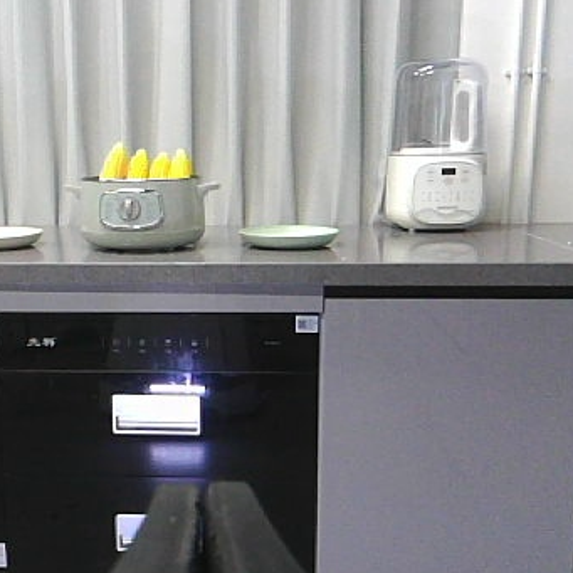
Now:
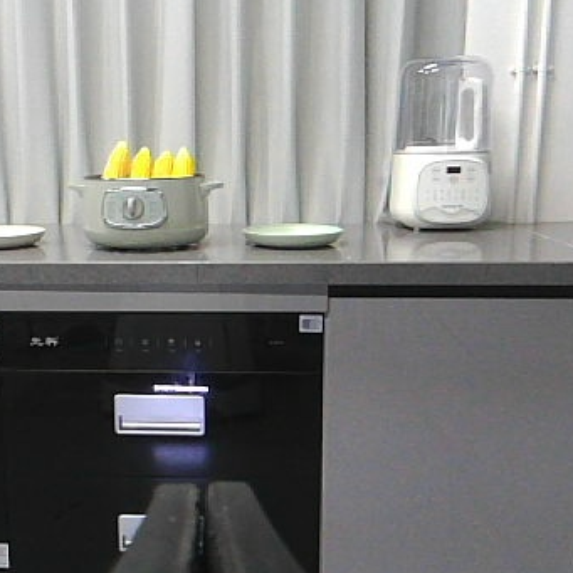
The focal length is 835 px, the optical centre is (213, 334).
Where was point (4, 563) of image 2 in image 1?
[1, 563]
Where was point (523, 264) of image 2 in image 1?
[517, 265]
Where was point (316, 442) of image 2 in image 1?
[312, 442]
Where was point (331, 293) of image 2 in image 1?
[327, 293]
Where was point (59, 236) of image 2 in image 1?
[56, 237]
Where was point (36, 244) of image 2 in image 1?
[33, 245]
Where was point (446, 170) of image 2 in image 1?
[441, 172]
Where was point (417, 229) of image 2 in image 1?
[412, 230]
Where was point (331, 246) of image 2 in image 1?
[327, 247]
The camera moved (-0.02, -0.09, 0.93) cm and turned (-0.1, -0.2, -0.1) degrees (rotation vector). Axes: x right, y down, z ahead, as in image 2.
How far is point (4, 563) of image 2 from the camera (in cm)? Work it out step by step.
Match in image 1: (1, 563)
Lens distortion: small
With the camera's turn undone = (1, 563) rotated by (0.1, 0.2, 0.1) degrees = (4, 561)
Disparity in y = 561 - 563 = -2 px, too small to triangulate
Estimated depth: about 159.0 cm
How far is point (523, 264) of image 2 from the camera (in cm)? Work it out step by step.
Match in image 1: (517, 265)
Lens distortion: small
With the camera's turn undone = (517, 265) rotated by (0.1, 0.2, 0.1) degrees = (520, 264)
Disparity in x = 520 - 523 = -3 px, too small to triangulate
Estimated depth: about 137.6 cm
